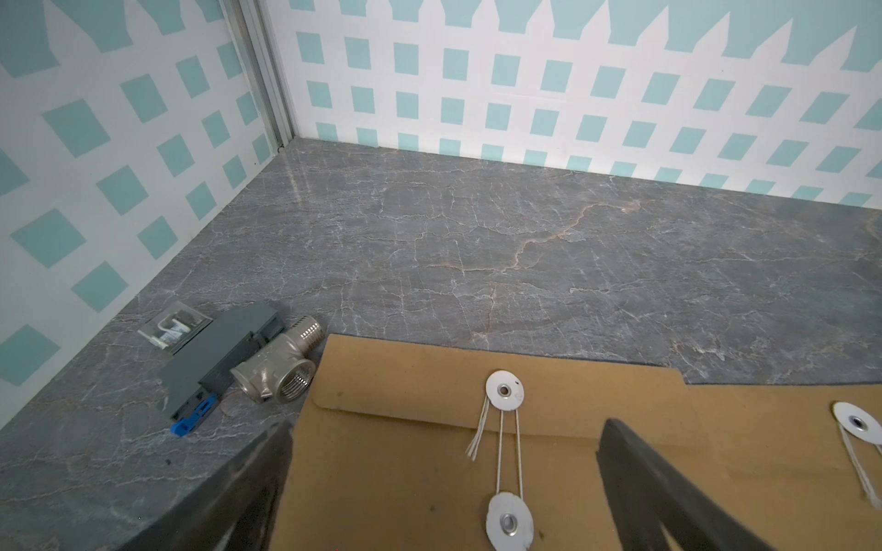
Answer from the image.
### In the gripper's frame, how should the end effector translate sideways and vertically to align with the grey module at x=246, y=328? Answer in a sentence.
It's 4.9 inches left and 1.2 inches down in the gripper's frame.

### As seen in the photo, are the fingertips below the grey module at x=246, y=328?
Yes.

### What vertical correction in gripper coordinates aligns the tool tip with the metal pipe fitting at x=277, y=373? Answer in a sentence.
The gripper should go 1.6 inches down.

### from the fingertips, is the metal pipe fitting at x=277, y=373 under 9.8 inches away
Yes.

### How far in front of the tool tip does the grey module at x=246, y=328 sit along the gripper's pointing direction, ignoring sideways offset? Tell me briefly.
Roughly 3.7 inches.

